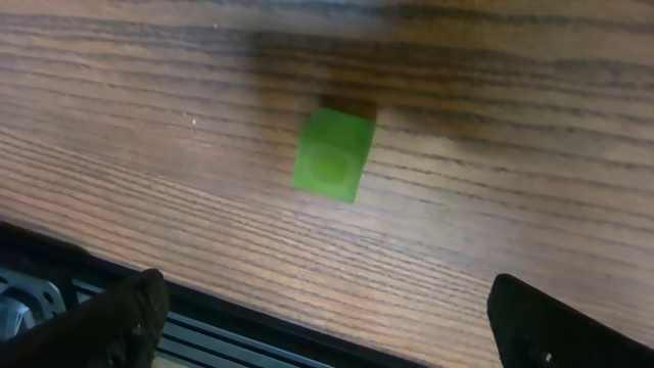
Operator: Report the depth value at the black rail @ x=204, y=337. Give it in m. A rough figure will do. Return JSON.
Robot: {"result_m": 0.23}
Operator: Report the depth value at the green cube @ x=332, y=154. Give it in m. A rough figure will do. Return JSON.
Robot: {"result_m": 0.12}
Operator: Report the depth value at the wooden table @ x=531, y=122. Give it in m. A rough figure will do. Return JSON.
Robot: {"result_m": 0.13}
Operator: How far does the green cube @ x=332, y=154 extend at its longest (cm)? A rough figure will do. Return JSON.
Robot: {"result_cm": 3}
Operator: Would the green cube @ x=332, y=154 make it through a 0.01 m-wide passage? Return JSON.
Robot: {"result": false}
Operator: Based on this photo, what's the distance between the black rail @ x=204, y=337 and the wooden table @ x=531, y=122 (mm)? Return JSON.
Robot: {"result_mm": 230}
